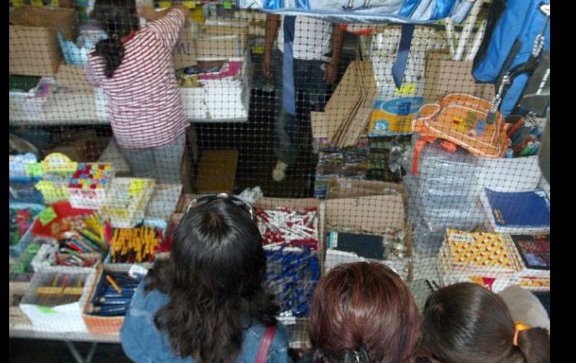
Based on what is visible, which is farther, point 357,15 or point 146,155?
point 146,155

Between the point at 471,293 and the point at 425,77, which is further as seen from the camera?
the point at 425,77

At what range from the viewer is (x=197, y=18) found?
3.78 m

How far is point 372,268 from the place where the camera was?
1116 mm

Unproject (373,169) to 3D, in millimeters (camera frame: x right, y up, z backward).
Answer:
(622, 88, -3250)

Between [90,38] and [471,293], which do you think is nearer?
[471,293]

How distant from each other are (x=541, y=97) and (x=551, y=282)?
2.33 metres

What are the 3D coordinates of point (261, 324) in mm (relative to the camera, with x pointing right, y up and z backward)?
(-85, -459, -1425)

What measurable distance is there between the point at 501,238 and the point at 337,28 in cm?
189

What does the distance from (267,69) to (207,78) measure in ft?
1.87

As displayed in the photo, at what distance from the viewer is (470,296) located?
1402mm

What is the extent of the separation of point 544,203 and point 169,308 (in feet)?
7.45

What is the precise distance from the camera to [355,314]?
106cm

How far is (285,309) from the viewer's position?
7.77 ft

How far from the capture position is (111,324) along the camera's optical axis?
7.52 feet

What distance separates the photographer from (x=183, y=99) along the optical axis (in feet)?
10.8

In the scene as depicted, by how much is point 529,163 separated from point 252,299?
212cm

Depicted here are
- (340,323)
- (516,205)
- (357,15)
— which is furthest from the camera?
(516,205)

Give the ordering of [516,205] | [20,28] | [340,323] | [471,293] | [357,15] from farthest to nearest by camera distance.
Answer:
[20,28] > [516,205] > [357,15] > [471,293] > [340,323]

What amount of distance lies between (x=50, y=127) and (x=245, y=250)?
9.77 ft

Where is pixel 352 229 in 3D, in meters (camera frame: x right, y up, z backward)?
(0.42, -0.31, -2.87)

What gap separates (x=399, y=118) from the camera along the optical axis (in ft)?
10.4

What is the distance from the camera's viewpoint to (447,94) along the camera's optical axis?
3015mm
